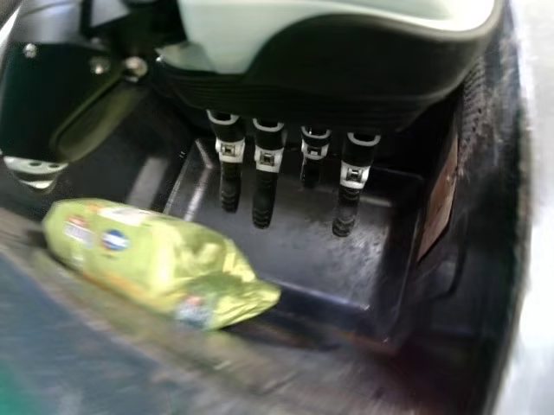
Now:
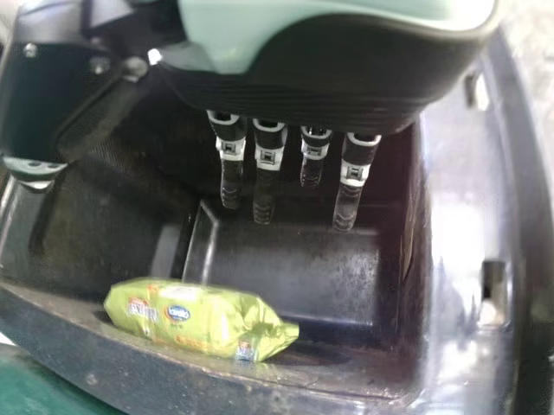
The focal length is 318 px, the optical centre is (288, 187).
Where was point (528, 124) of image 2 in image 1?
out of view
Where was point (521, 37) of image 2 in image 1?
out of view
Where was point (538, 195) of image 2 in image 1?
out of view
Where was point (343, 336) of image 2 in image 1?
[331, 317]
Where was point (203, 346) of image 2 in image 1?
[133, 289]
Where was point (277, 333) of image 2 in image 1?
[246, 292]
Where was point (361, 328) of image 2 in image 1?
[354, 311]
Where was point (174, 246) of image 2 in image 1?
[157, 182]
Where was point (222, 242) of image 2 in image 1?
[212, 187]
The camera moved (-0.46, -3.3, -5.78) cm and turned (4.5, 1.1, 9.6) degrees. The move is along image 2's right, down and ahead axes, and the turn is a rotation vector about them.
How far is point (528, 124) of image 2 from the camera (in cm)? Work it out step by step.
In image 1: out of view, so can't triangulate
Depth ~ 8.9 cm
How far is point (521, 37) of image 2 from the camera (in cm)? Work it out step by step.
In image 1: out of view, so can't triangulate
Depth ~ 9.9 cm
